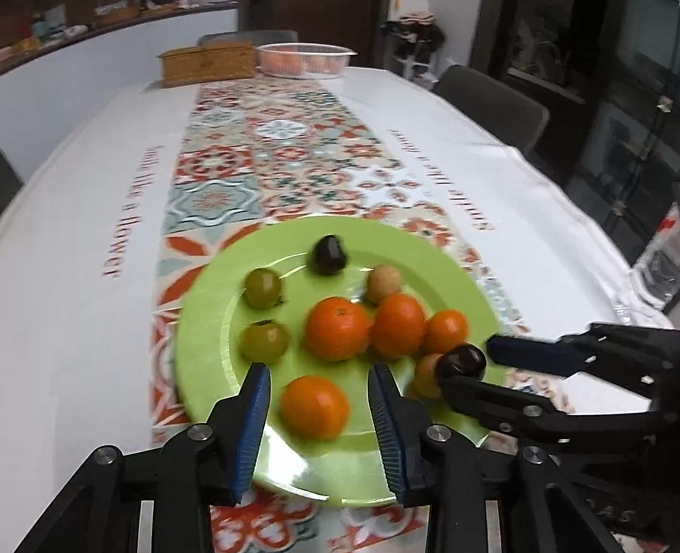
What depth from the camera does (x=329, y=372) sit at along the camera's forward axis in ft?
0.639

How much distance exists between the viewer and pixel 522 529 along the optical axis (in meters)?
0.048

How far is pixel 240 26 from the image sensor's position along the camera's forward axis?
135.7cm

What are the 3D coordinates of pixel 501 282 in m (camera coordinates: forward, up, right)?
(0.279, -0.004, 0.151)

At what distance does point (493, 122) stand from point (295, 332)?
2.139 feet

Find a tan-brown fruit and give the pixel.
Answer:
(426, 374)

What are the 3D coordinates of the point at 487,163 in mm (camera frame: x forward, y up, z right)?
(475, 186, 242)

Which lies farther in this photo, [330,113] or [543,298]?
[330,113]

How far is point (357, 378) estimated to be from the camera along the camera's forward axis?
19.4 centimetres

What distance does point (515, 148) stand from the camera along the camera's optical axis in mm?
544

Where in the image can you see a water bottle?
(669, 253)

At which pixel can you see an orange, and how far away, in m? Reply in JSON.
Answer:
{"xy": [313, 404], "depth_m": 0.154}

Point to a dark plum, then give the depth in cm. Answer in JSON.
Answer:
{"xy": [462, 361], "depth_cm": 14.5}

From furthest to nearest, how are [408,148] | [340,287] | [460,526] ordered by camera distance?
[408,148] → [340,287] → [460,526]

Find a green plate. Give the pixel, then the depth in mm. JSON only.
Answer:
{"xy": [217, 310], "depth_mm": 202}

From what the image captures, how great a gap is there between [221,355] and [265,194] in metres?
0.198

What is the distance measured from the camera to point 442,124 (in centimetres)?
57.7

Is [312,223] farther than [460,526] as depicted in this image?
Yes

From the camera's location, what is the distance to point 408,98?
69.7 centimetres

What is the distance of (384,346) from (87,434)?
0.198 m

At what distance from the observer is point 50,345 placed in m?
0.175

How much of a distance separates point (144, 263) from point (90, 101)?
5.841ft
